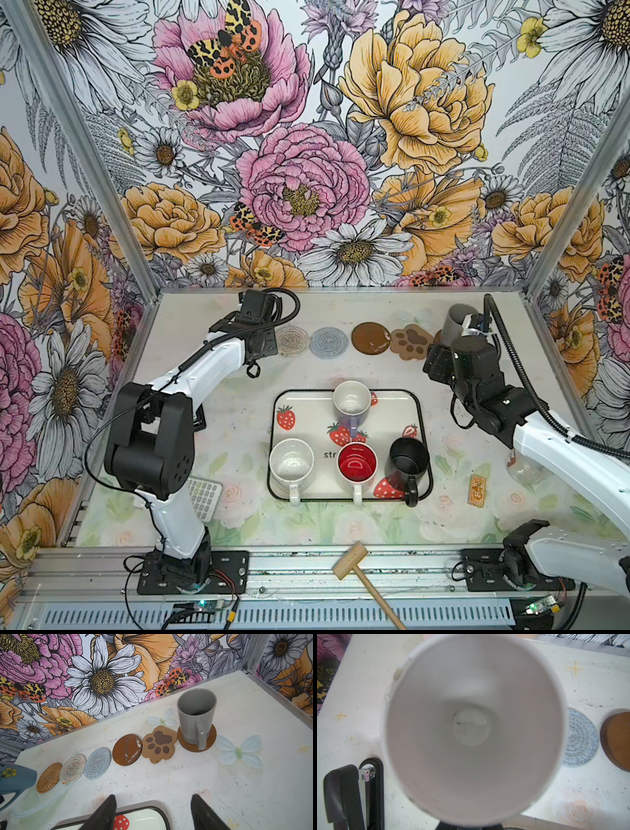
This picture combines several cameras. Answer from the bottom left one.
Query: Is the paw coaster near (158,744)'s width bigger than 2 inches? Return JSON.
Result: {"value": true}
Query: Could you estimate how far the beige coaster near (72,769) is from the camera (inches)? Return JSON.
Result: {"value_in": 16.1}
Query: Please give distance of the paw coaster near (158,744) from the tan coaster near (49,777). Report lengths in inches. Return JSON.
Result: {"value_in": 17.4}
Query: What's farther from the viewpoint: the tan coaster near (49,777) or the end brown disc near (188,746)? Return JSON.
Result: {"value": "tan coaster"}
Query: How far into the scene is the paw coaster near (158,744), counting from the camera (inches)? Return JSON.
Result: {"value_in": 13.9}
